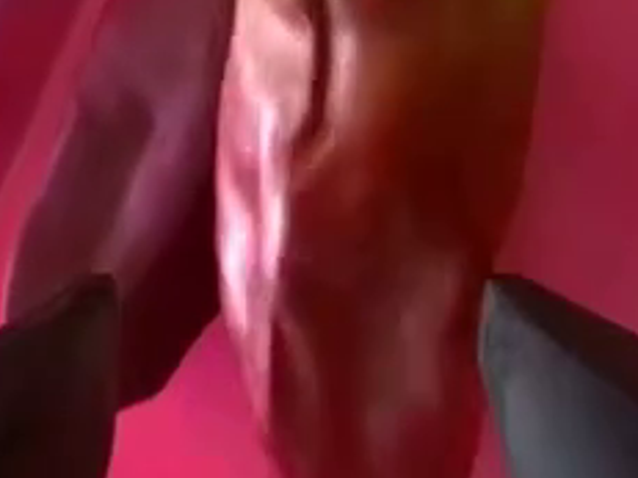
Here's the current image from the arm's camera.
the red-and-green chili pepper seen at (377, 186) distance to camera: 11 cm
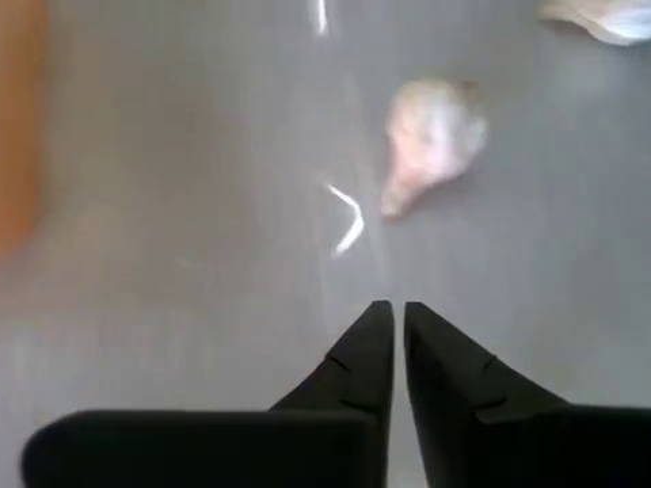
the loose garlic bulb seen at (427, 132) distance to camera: 18 cm
